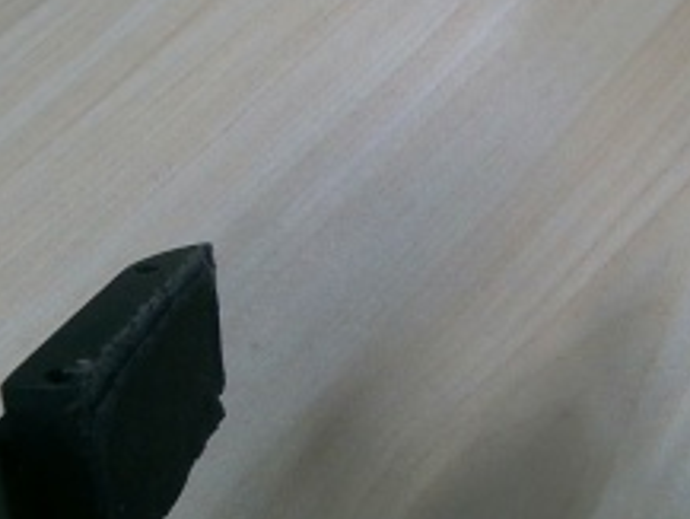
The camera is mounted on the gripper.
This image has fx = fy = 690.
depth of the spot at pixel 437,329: 5.3 inches
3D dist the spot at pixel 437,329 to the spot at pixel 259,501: 1.8 inches
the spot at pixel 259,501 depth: 5.1 inches
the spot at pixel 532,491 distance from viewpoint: 4.8 inches
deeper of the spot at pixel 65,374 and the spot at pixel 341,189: the spot at pixel 341,189
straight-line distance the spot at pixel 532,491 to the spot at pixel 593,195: 2.4 inches
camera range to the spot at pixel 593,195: 5.5 inches
